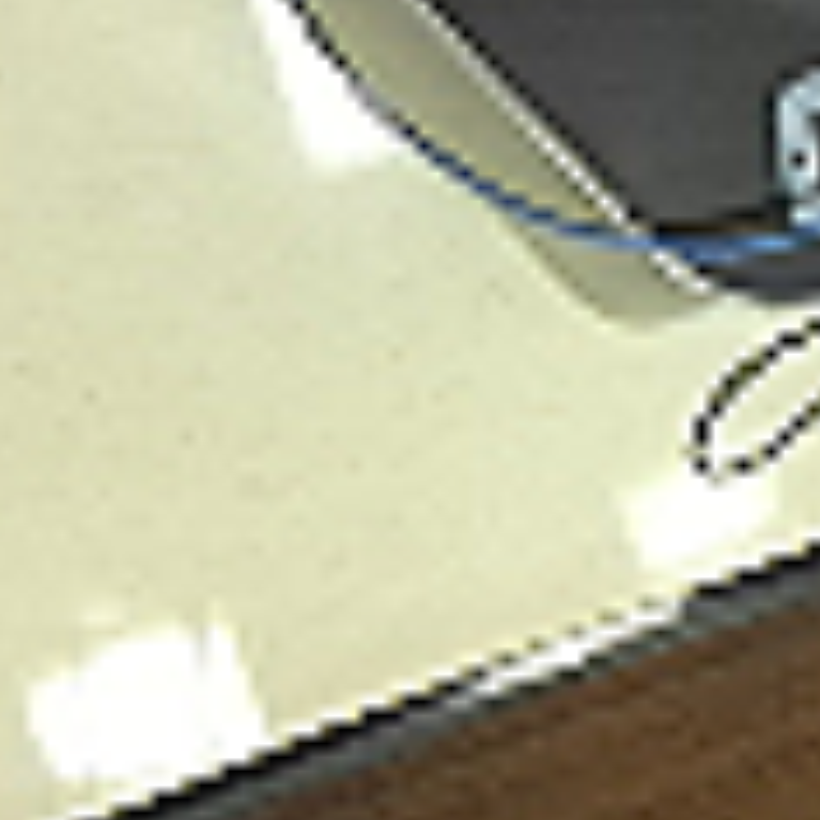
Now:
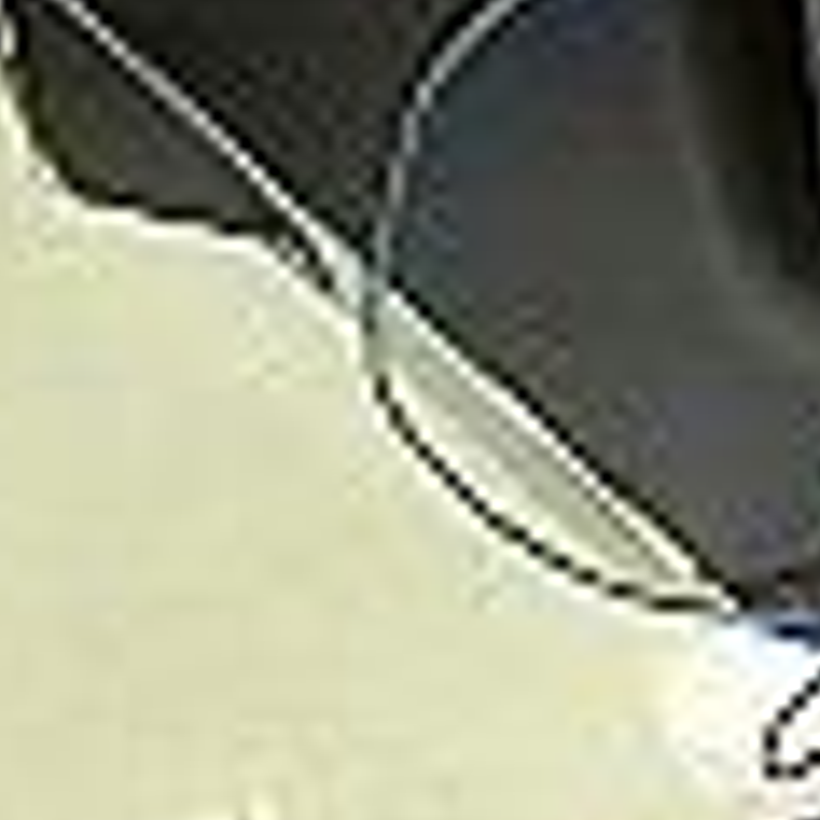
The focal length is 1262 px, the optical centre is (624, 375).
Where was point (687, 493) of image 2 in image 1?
[608, 121]
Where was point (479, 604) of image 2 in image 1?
[419, 334]
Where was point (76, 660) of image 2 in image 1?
[2, 373]
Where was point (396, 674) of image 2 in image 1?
[334, 402]
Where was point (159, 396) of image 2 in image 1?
[79, 95]
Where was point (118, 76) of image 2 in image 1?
out of view
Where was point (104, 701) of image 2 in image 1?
[33, 417]
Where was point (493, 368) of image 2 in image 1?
out of view
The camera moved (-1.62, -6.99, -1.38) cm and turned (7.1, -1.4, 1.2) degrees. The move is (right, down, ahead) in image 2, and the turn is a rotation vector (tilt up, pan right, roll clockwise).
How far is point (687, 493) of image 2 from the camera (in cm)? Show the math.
In image 1: (608, 121)
Lens distortion: small
Corrected for the turn = (608, 121) rotated by (-7.1, 1.4, -1.2) degrees = (635, 281)
Parallax in y = 281 − 493 = -212 px
Pixels from centre = 281 − 375 = -94 px
Depth = (focal length × move down − pixels from centre × move ahead) ÷ parallax = (1262 × (-6.99) − (-94) × (-1.38)) ÷ (-212) = (-8821.38 − 129.72) ÷ (-212) = -8951.1 ÷ (-212) = 42.2 cm
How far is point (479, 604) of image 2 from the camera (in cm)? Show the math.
In image 1: (419, 334)
Lens distortion: small
Corrected for the turn = (419, 334) rotated by (-7.1, 1.4, -1.2) degrees = (451, 495)
Parallax in y = 495 − 604 = -109 px
Pixels from centre = 495 − 375 = 120 px
Depth = (focal length × move down − pixels from centre × move ahead) ÷ parallax = (1262 × (-6.99) − 120 × (-1.38)) ÷ (-109) = (-8821.38 − (-165.6)) ÷ (-109) = -8655.78 ÷ (-109) = 79.4 cm
